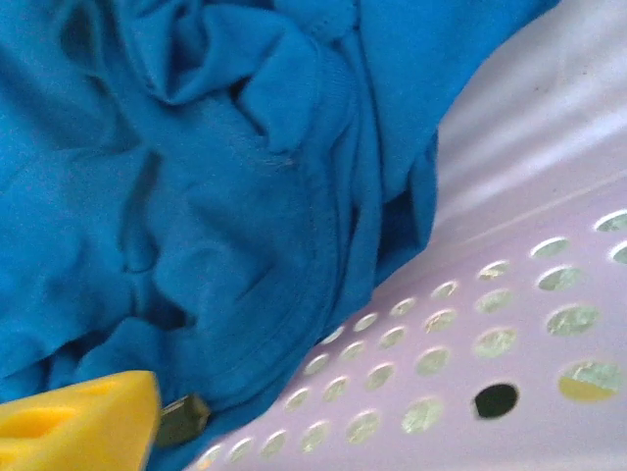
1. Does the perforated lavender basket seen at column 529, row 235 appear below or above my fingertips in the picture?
above
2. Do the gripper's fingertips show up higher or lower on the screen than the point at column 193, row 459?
higher
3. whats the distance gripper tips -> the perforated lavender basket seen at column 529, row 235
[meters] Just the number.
0.079
